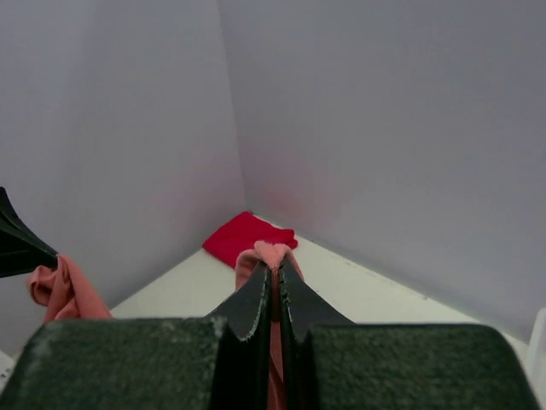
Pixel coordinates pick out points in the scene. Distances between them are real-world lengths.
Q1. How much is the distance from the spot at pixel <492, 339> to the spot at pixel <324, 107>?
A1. Approx. 869 millimetres.

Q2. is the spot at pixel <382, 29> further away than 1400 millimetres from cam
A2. No.

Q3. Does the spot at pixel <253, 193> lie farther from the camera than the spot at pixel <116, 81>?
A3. Yes.

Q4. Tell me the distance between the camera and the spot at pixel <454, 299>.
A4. Approx. 851 millimetres.

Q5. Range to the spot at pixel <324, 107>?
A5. Approx. 853 millimetres.

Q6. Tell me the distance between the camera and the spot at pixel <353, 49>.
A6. Approx. 736 millimetres.

